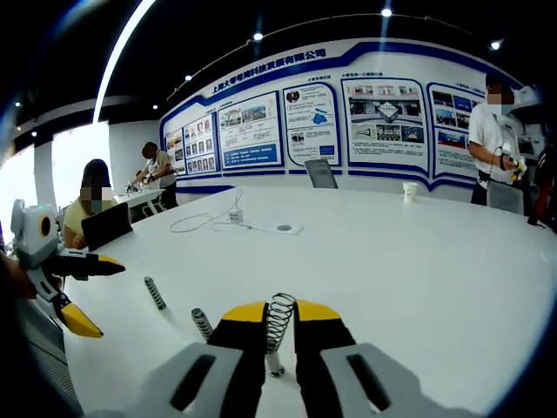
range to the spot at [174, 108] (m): 3.16
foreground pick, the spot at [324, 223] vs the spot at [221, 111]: spot at [324, 223]
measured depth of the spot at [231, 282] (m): 0.29
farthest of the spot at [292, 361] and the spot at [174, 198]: spot at [174, 198]
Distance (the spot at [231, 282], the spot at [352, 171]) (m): 2.00
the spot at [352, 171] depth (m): 1.97
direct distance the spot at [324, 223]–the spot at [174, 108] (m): 4.47
